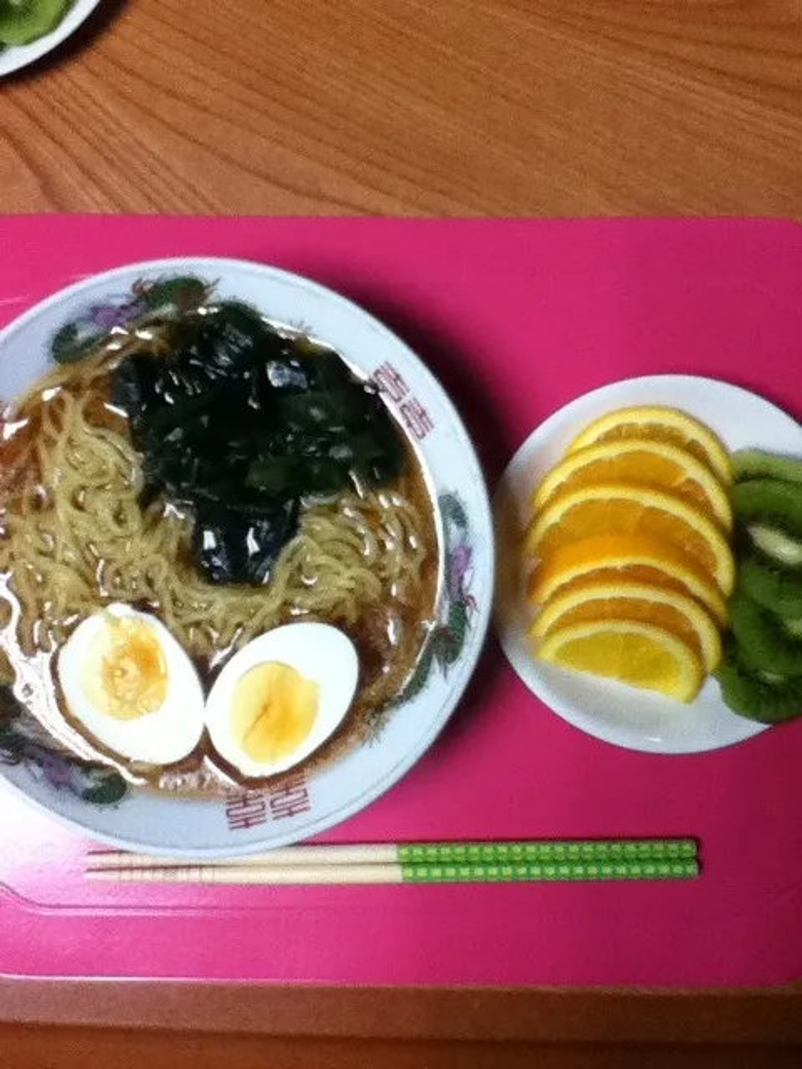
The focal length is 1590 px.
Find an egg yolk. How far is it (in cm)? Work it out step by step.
Location: (126, 670)
Edge pixels: (126, 620), (126, 719)
Size in the image = 719 - 620 = 99 px
Physical size ~ 3.5 cm
Distance from the camera = focal length * physical size / size in the image = 1590 * 3.5 / 99 = 56.2 cm
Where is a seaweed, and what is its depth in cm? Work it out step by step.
Location: (248, 433)
Edge pixels: (124, 359), (375, 483)
Size in the image = sqrt((375 - 124)**2 + (483 - 359)**2) = 280 px
Physical size ~ 9.7 cm
Distance from the camera = focal length * physical size / size in the image = 1590 * 9.7 / 280 = 55.1 cm
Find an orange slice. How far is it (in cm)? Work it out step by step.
Location: (632, 521)
Edge pixels: (542, 511), (725, 540)
Size in the image = sqrt((725 - 542)**2 + (540 - 511)**2) = 185 px
Physical size ~ 6.5 cm
Distance from the camera = focal length * physical size / size in the image = 1590 * 6.5 / 185 = 55.9 cm
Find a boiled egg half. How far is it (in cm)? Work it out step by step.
Location: (132, 687)
Edge pixels: (84, 620), (184, 755)
Size in the image = sqrt((184 - 84)**2 + (755 - 620)**2) = 168 px
Physical size ~ 5.9 cm
Distance from the camera = focal length * physical size / size in the image = 1590 * 5.9 / 168 = 55.8 cm
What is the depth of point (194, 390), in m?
0.55
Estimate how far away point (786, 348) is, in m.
0.60
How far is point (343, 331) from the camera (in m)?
0.54
